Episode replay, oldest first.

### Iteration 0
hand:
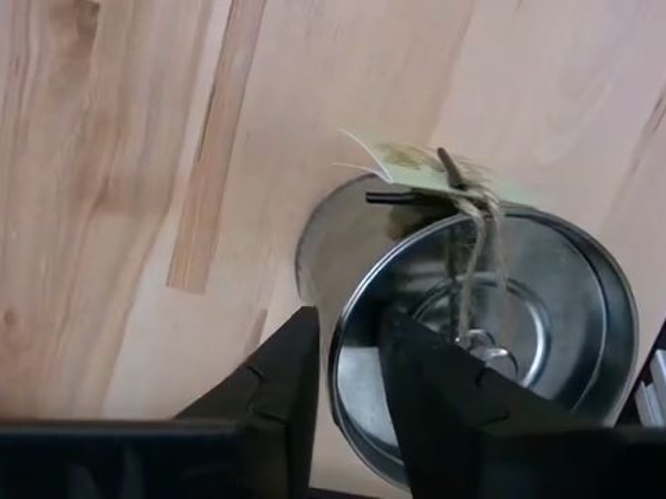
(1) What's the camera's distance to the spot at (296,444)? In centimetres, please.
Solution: 6.2cm
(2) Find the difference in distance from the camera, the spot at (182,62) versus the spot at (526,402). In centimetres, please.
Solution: 9.3cm
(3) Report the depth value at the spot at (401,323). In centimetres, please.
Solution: 9.2cm

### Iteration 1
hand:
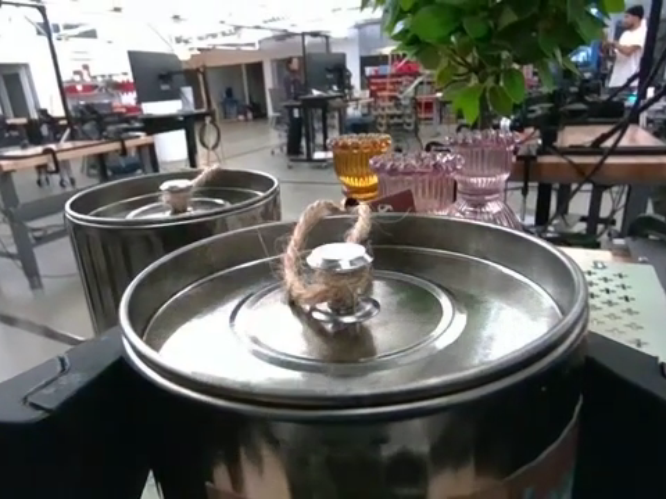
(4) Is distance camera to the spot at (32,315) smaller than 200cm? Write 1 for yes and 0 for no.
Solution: 0
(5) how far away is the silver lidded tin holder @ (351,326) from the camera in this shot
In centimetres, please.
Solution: 8.4cm
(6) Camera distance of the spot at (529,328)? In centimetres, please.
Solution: 8.0cm
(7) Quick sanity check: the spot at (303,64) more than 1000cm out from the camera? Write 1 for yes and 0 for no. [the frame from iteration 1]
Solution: 0

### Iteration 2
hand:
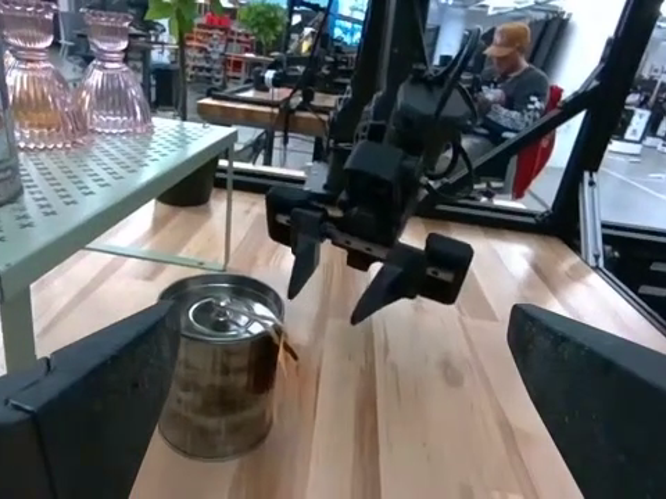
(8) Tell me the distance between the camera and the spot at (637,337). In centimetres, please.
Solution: 50.4cm
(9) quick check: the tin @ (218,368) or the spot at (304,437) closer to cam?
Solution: the tin @ (218,368)
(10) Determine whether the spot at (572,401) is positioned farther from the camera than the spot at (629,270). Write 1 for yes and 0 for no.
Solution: 0
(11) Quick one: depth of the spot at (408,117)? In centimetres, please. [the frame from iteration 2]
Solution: 38.9cm
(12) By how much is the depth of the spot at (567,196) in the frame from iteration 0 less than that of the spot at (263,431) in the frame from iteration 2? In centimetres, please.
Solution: 9.3cm
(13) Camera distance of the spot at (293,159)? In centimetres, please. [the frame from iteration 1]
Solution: 524.7cm
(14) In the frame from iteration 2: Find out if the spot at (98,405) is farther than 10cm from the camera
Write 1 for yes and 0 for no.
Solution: 0
